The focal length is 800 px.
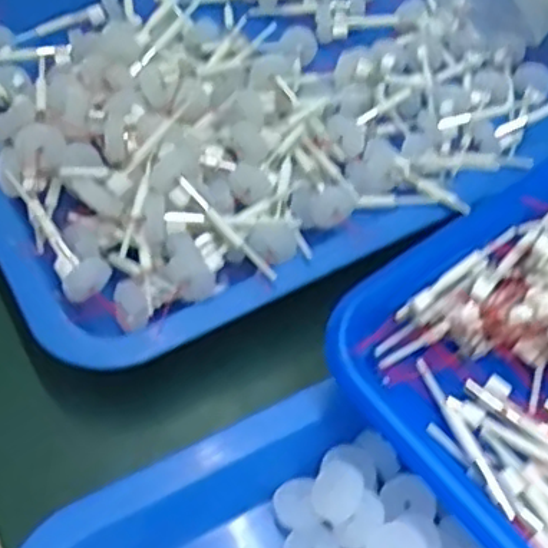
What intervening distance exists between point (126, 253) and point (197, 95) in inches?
3.57

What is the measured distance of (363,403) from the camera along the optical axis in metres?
0.281

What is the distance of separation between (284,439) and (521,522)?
90 mm

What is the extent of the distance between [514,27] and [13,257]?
295 millimetres

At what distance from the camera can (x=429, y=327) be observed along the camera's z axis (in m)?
0.307

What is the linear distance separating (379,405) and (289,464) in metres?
0.052

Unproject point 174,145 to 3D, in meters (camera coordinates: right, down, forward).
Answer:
(-0.043, -0.056, 0.352)

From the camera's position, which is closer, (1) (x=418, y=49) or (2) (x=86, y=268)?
(2) (x=86, y=268)

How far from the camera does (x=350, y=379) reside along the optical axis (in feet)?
0.915

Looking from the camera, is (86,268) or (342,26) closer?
(86,268)

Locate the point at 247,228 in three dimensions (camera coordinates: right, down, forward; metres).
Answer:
(-0.011, -0.020, 0.352)

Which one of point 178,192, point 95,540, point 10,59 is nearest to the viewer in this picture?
point 95,540

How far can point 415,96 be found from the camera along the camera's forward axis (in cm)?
42.0

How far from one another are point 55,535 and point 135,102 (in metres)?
0.201

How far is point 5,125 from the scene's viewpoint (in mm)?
381

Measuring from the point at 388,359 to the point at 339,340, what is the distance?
0.030 m

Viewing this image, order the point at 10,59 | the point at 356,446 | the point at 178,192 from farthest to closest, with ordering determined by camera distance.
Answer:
the point at 10,59
the point at 178,192
the point at 356,446

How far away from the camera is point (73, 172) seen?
1.196 ft

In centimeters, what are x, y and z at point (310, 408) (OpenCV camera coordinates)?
(1.4, 5.1, 30.6)

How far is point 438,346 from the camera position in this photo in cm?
30.2

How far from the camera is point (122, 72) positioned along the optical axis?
39.0 centimetres

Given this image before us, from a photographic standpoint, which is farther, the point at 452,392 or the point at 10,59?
the point at 10,59

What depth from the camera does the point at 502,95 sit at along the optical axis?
43.1 centimetres
